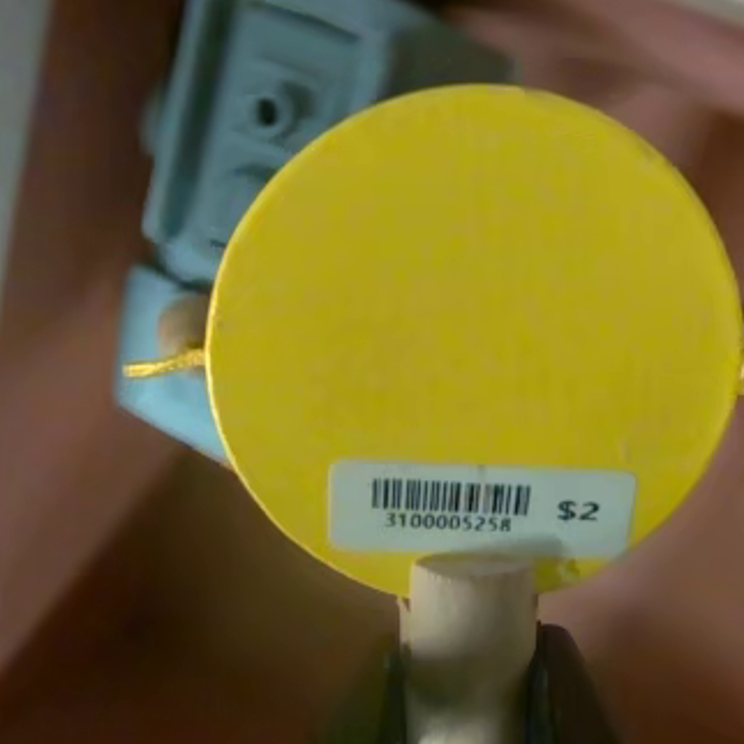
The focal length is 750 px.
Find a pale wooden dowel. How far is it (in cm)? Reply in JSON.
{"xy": [467, 620], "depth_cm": 7.3}
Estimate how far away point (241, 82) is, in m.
0.11
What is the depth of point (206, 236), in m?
0.12
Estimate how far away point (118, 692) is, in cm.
20.0
